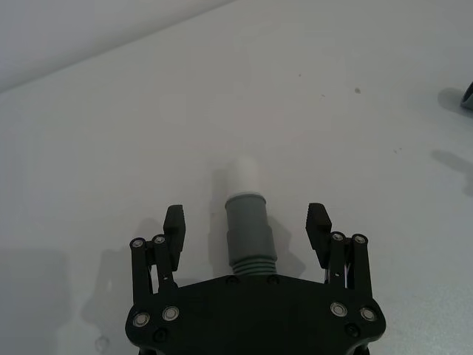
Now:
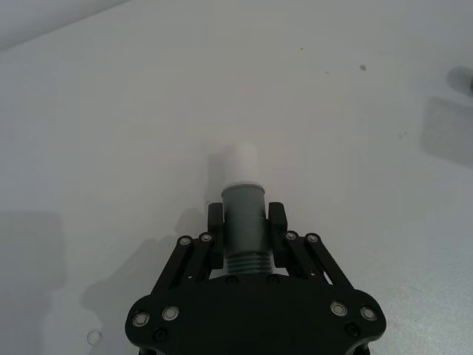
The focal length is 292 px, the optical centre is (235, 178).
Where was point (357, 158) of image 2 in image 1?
[354, 172]
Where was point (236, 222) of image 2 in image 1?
[238, 228]
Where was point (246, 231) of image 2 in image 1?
[247, 236]
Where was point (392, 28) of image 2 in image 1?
[382, 55]
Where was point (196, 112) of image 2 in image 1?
[202, 133]
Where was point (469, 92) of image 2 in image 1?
[459, 110]
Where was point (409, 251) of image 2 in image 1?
[409, 260]
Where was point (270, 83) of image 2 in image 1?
[270, 106]
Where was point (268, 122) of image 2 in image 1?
[269, 140]
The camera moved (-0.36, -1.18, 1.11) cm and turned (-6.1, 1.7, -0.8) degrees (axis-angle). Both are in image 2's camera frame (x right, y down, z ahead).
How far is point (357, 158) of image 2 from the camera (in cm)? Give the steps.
In image 1: (354, 172)
Lens distortion: small
Corrected for the turn = (354, 172) rotated by (6.1, -1.7, 0.8) degrees = (345, 143)
Shift in y = 143 − 158 = -15 px
Pixels from centre = 143 − 178 = -35 px
Depth = (focal length × move down − pixels from centre × move ahead) / shift = (292 × (-1.18) − (-35) × 1.11) / (-15) = (-344.56 − (-38.85)) / (-15) = -305.71 / (-15) = 20.4 cm
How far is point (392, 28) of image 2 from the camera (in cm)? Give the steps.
In image 1: (382, 55)
Lens distortion: small
Corrected for the turn = (382, 55) rotated by (6.1, -1.7, 0.8) degrees = (381, 21)
Shift in x = 381 − 392 = -11 px
Pixels from centre = 381 − 235 = 146 px
Depth = (focal length × move right − pixels from centre × move ahead) / shift = (292 × (-0.36) − 146 × 1.11) / (-11) = (-105.12 − 162.06) / (-11) = -267.18 / (-11) = 24.3 cm
